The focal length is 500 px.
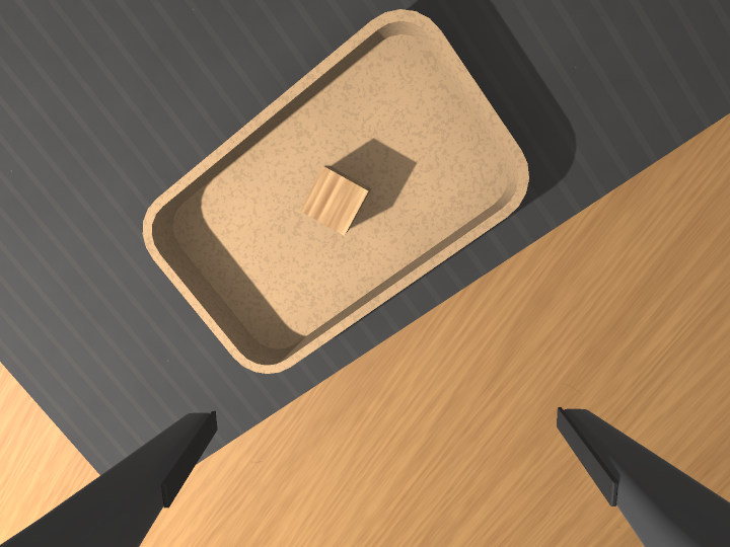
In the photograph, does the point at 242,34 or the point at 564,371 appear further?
the point at 564,371

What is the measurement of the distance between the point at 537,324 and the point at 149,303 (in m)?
0.319

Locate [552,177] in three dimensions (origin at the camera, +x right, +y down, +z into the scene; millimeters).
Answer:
(139, -71, 371)

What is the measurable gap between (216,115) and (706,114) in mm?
356

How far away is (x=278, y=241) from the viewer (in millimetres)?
394

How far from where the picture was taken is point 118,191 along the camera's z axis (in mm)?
398

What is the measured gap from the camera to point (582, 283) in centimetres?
38.8

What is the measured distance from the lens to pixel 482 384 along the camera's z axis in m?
0.412

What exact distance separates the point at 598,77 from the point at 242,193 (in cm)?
27.4

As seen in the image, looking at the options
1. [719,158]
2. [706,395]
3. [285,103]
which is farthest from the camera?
[706,395]

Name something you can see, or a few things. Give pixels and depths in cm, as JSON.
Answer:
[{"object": "block", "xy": [336, 200], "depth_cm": 34.8}, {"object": "tray", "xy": [370, 133], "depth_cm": 37.1}]

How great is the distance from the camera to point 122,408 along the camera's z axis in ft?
1.444

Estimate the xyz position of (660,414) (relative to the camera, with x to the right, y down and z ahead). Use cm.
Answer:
(24.0, 11.5, 40.6)

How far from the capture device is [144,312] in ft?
1.374

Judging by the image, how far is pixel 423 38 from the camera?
345mm

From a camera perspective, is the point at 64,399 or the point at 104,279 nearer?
the point at 104,279

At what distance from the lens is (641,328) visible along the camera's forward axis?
39.2 centimetres

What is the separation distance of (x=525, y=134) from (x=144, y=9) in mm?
295
